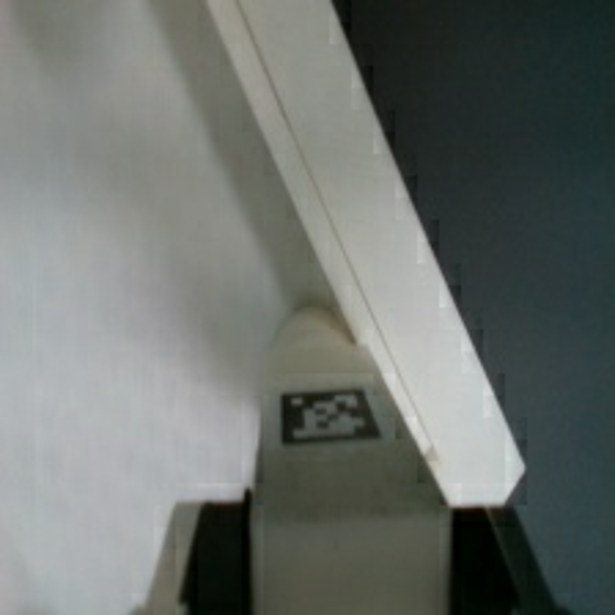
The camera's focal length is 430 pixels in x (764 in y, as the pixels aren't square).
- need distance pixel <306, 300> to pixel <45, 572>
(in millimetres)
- 112 mm
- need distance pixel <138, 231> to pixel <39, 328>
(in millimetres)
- 40 mm
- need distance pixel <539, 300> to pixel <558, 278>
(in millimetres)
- 8 mm
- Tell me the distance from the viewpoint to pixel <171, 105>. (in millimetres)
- 147 mm
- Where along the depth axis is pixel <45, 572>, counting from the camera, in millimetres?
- 161 mm
